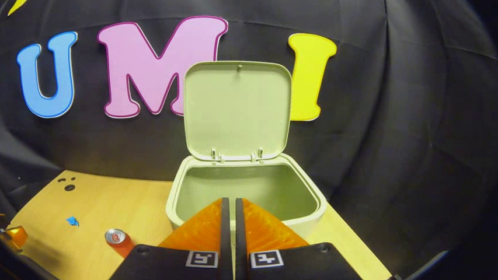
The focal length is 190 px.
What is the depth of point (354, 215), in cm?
57.5
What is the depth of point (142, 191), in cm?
58.1
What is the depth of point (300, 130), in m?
0.564
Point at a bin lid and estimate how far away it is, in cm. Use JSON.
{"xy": [236, 91], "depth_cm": 30.9}
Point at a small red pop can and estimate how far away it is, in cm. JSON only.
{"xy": [119, 241], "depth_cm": 25.7}
